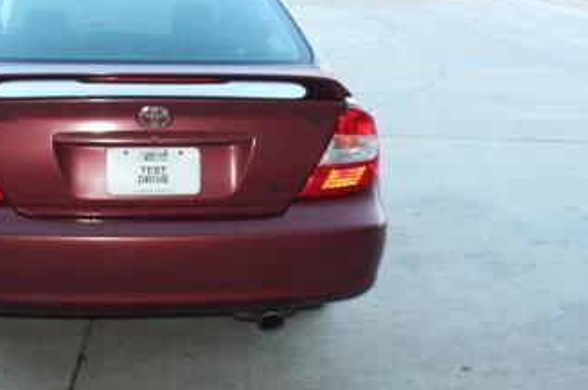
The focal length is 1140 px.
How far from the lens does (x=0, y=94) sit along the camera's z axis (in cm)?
364

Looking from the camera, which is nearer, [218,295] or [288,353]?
[218,295]

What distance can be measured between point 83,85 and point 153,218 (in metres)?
0.50

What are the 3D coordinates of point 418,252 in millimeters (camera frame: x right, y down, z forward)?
(631, 294, 5887)

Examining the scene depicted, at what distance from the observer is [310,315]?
16.1ft

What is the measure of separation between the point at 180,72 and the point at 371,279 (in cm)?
98

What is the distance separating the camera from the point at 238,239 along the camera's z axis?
12.1 feet

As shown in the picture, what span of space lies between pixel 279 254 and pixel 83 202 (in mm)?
663

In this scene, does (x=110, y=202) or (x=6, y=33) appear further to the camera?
(x=6, y=33)

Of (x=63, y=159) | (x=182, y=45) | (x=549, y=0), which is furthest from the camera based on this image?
(x=549, y=0)

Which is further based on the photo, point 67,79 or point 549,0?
point 549,0

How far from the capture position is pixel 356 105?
13.1 feet

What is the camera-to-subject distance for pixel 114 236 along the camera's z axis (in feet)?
11.8

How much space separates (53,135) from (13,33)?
94 cm

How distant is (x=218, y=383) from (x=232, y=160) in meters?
0.91

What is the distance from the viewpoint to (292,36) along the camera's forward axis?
4.61 m

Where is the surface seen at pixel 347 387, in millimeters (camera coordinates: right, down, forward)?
(194, 699, 4171)

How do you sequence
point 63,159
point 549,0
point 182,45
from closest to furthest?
point 63,159, point 182,45, point 549,0

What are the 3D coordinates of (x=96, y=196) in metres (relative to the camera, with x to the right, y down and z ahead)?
(-0.64, 0.01, 3.63)

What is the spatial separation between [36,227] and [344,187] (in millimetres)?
1059

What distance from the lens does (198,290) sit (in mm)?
3683

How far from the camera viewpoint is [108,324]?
4696mm

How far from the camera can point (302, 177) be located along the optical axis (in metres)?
3.82
